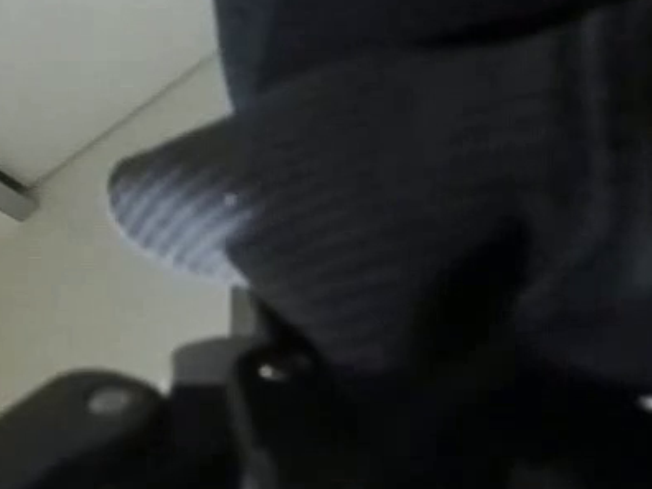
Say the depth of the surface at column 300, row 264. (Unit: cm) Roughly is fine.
about 12 cm
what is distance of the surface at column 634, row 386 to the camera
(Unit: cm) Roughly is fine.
about 11 cm
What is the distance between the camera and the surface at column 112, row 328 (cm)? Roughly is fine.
about 295 cm
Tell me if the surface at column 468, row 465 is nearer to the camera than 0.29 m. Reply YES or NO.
YES
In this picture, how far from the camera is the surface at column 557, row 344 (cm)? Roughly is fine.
about 11 cm
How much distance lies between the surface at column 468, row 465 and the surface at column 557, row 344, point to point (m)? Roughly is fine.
about 0.02 m
